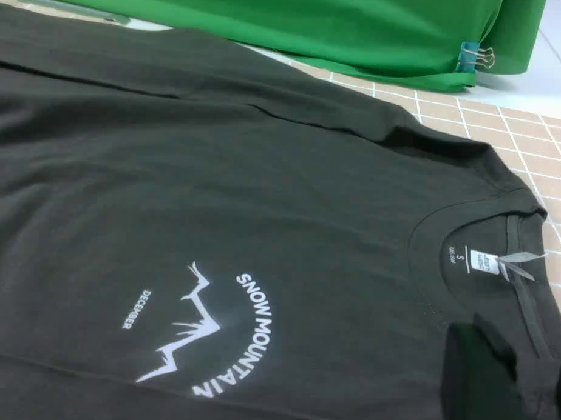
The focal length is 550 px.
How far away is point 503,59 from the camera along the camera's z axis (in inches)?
24.28

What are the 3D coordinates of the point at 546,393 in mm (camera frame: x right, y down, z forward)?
(142, 99, 285)

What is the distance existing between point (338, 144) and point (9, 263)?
27.8cm

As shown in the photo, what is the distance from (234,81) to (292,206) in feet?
0.589

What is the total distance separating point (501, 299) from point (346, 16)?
0.354m

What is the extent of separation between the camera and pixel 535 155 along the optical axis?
1.706 feet

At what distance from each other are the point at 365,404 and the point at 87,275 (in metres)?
0.172

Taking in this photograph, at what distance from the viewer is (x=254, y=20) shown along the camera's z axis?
1.965 feet

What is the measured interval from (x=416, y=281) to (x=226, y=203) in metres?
0.146

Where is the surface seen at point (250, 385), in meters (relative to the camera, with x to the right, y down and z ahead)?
(-0.015, 0.089, 0.280)

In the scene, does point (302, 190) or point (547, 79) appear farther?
point (547, 79)

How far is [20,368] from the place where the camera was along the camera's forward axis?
0.889ft

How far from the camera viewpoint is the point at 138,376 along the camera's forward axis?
0.276 meters

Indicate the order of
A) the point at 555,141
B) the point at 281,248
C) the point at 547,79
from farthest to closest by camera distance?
the point at 547,79 → the point at 555,141 → the point at 281,248

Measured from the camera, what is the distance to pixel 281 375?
0.942 ft

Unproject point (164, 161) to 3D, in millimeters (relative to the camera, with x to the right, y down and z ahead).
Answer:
(-89, -37, 432)

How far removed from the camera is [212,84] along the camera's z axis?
53.0 centimetres

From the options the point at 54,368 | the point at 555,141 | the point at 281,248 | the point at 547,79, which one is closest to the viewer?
the point at 54,368

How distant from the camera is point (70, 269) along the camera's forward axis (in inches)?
12.89

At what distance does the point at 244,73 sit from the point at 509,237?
11.70 inches

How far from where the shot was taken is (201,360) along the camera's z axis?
28.8 centimetres

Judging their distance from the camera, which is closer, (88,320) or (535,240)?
(88,320)
